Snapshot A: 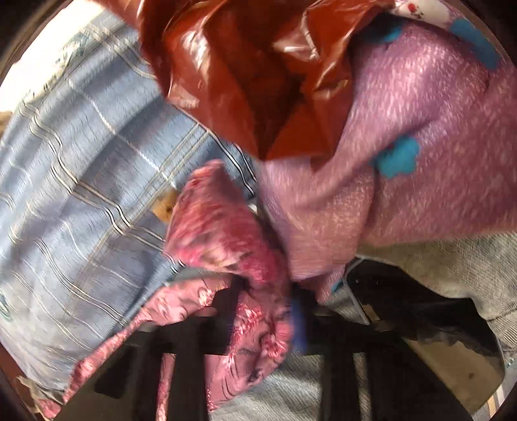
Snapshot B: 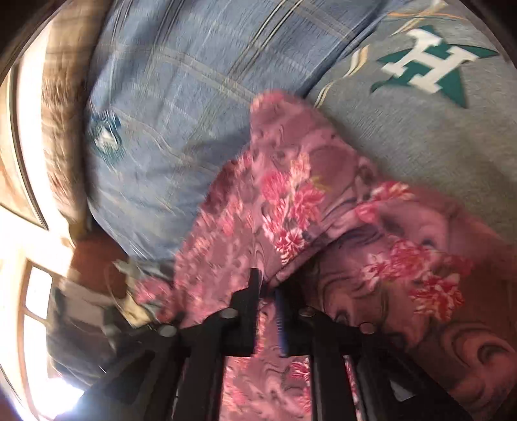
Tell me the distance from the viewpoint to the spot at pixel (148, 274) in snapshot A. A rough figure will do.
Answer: 8 inches
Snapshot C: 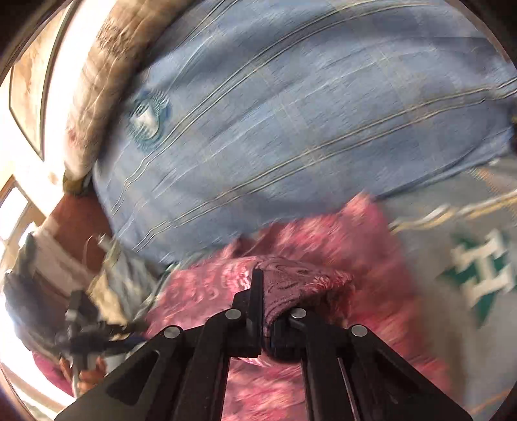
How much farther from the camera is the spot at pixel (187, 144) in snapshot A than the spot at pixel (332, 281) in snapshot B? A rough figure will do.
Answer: 3 inches
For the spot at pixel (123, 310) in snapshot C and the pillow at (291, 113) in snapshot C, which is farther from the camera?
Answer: The spot at pixel (123, 310) in snapshot C
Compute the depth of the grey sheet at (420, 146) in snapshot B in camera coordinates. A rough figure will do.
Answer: 3 inches
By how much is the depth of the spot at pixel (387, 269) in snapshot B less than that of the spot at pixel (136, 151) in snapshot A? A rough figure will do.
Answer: 3 inches
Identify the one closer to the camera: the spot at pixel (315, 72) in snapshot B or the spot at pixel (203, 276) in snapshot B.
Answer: The spot at pixel (315, 72) in snapshot B
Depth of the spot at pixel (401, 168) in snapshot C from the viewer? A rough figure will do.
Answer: 7 inches
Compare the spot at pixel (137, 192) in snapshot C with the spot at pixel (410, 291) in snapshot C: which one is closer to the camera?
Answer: The spot at pixel (410, 291) in snapshot C
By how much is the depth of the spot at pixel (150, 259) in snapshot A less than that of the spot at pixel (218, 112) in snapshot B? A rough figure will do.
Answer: 2 inches
